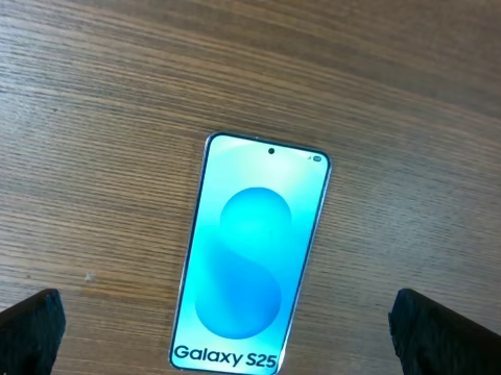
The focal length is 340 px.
* **distance, fingertips to the phone near <265, 177>:** 10.2 cm.
